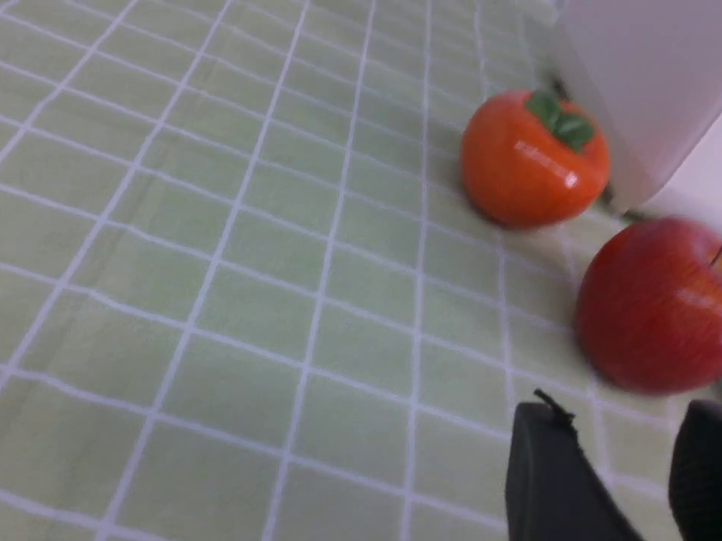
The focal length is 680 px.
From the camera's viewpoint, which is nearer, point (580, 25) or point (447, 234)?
point (447, 234)

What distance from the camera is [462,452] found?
257mm

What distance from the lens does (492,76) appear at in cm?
52.1

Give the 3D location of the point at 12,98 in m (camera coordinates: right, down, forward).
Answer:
(-0.148, -0.073, 0.290)

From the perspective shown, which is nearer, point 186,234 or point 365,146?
point 186,234

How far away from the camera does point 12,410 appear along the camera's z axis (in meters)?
0.20

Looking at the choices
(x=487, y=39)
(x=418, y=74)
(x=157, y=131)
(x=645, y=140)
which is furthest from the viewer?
(x=487, y=39)

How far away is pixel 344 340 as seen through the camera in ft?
0.89

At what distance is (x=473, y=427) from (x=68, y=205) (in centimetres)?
17.9

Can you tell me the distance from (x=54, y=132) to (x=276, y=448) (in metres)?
0.17

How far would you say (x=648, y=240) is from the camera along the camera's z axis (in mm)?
310

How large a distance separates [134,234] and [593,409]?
213mm

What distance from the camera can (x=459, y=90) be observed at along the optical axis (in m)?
0.48

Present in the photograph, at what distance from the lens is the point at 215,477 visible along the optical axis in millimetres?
206

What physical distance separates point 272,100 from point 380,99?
3.20 inches

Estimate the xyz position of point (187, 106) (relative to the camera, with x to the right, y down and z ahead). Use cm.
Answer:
(-8.6, -8.1, 33.8)

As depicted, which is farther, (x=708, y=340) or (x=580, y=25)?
(x=580, y=25)

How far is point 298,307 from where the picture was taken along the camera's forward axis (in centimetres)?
27.2

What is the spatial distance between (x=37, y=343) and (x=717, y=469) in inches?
7.52

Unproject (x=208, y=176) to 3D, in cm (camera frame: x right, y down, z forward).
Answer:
(-6.9, -4.2, 30.7)

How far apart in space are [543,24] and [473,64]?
18.4 cm

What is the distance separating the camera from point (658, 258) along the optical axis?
30.0 centimetres

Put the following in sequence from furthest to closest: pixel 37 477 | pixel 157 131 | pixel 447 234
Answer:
1. pixel 447 234
2. pixel 157 131
3. pixel 37 477
